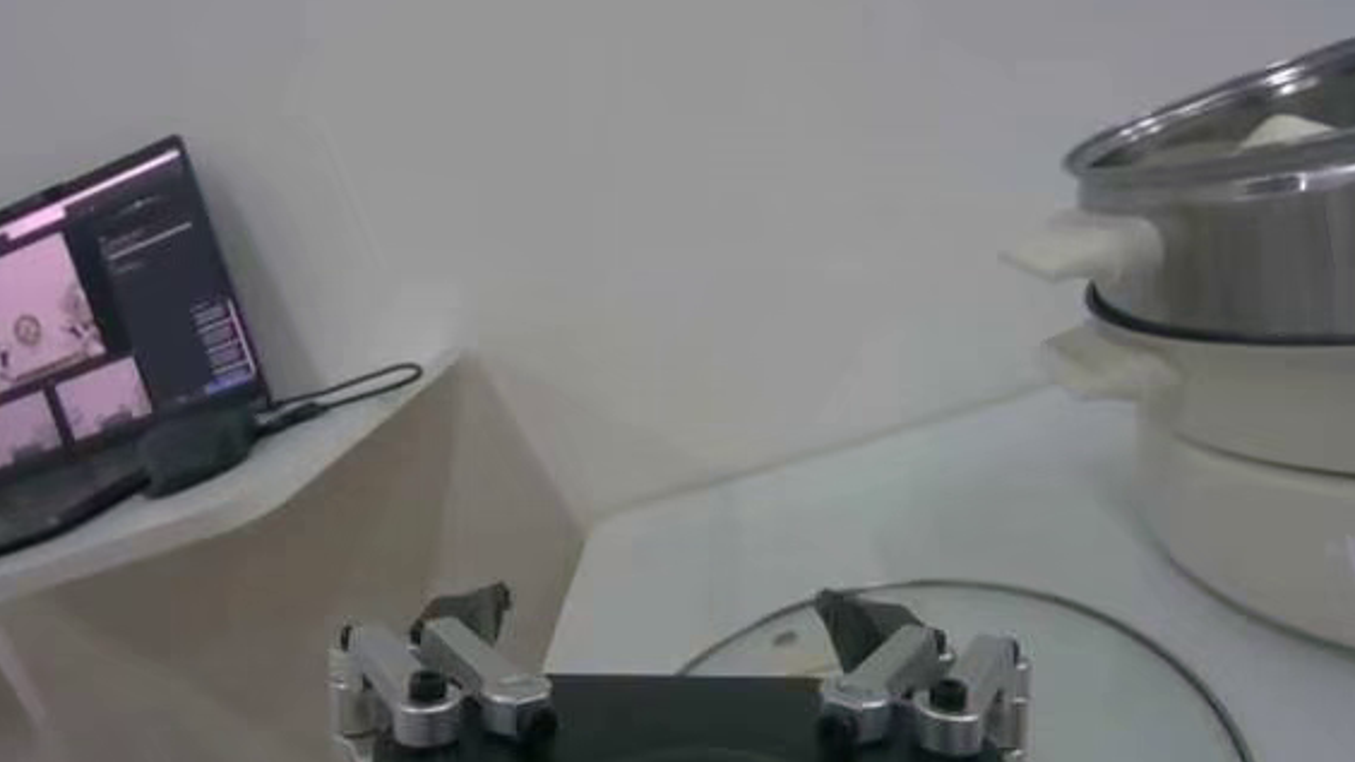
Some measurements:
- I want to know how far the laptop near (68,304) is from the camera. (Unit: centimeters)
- Around 72.6 centimeters.
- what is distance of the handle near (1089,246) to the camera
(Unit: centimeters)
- Close to 34.2 centimeters.
